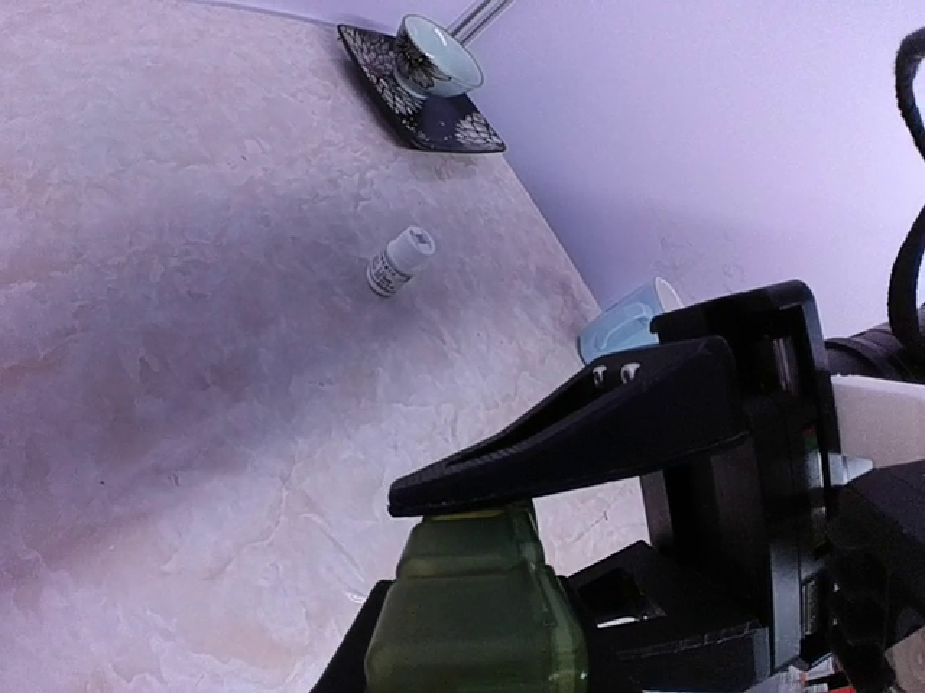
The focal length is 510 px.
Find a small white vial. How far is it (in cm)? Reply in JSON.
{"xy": [390, 270], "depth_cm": 35.4}
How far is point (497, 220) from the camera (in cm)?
55.3
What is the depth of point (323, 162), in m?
0.39
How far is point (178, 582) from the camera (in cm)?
18.8
